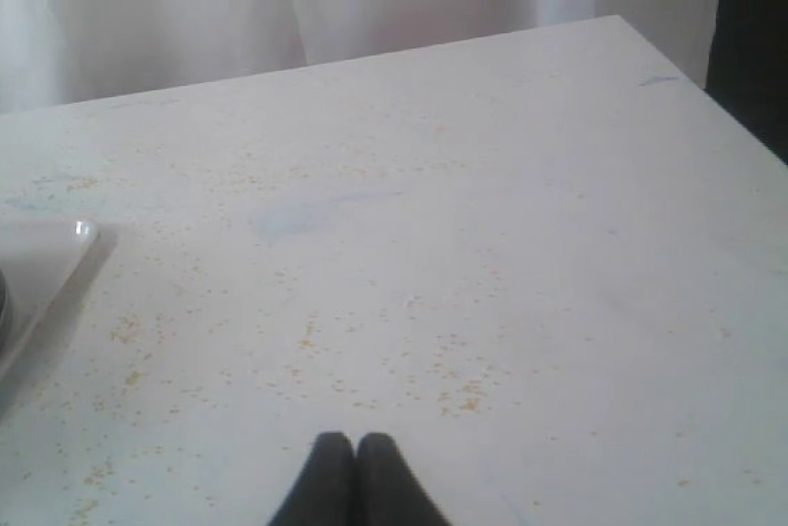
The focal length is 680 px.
Question: From the camera's perspective, does the hand sit right or left of the white tray at (36, 256)?
Answer: right

Question: Hey, if I nudge the gripper 0.5 m forward, are the fingertips going to end up past the white tray at (36, 256)?
Answer: yes

